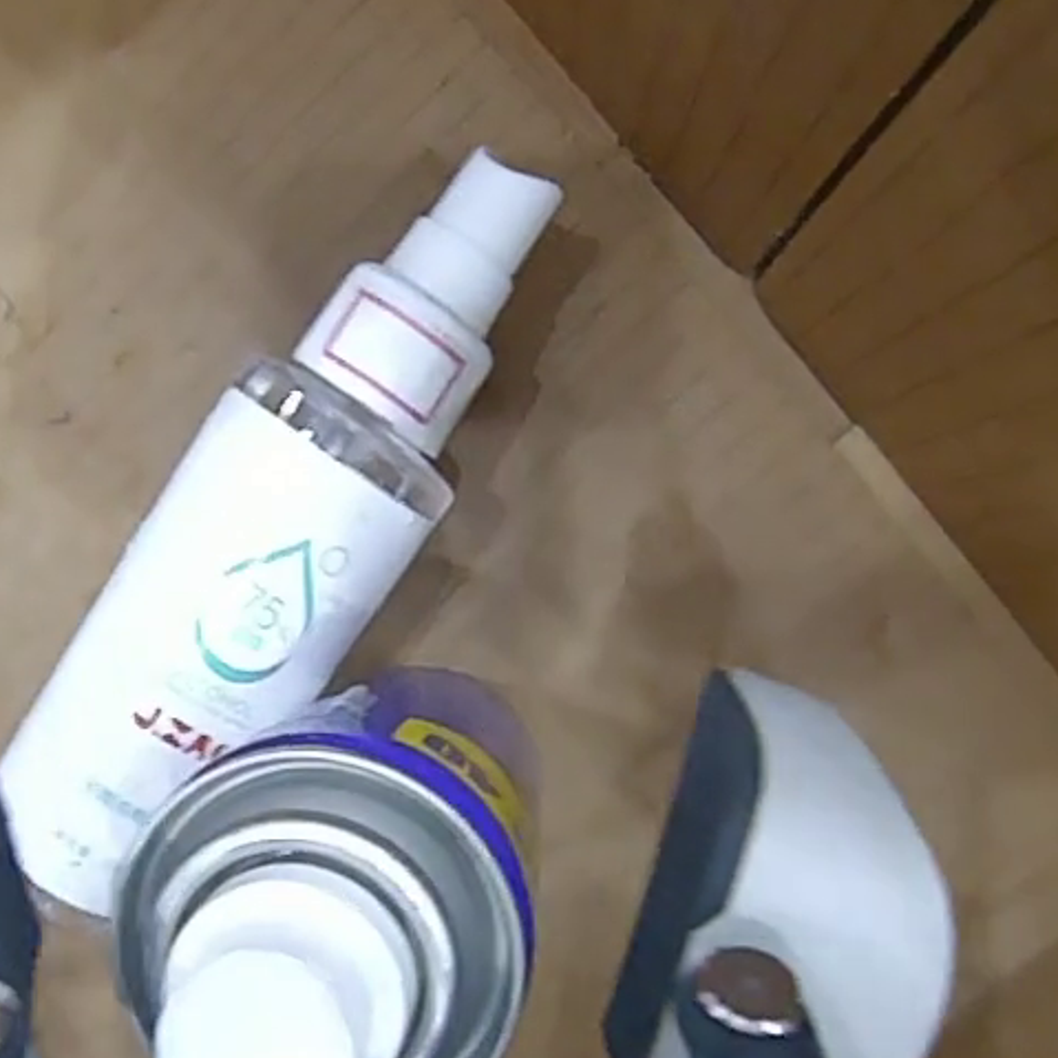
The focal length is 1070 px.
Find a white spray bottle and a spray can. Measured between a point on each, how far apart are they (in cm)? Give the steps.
White spray bottle: pixel (299, 500), depth ~ 14.8 cm
Spray can: pixel (330, 895), depth ~ 9.1 cm
Difference in the image plane ~ 4.4 cm
Depth difference = 14.8 - 9.1 = 5.7 cm
Total distance = sqrt(difference in the image plane**2 + depth difference**2) = sqrt(4.4**2 + 5.7**2) = 7.2 cm
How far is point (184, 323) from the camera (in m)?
0.194
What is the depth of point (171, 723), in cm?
15.6
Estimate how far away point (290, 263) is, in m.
0.189
